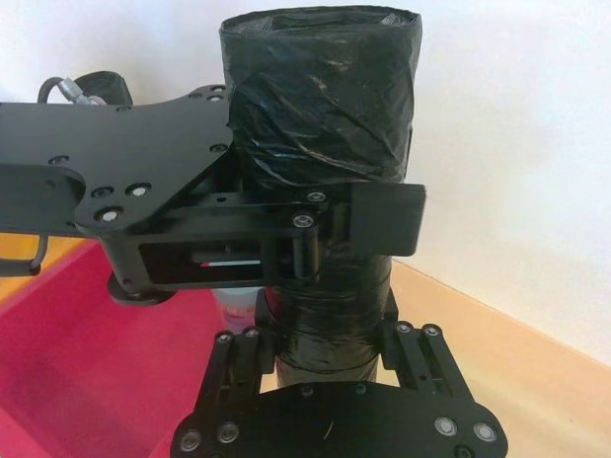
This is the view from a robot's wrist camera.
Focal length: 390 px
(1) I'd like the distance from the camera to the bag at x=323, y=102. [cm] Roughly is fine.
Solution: 9cm from the camera.
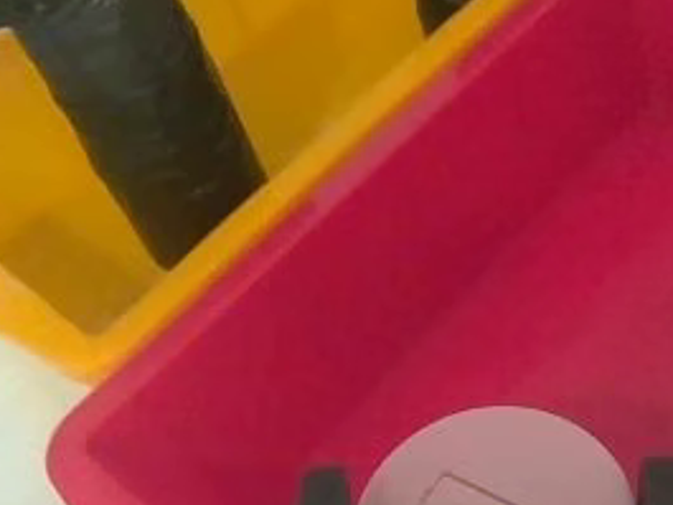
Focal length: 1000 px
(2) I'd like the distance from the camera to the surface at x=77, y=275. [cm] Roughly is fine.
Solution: 39cm from the camera.
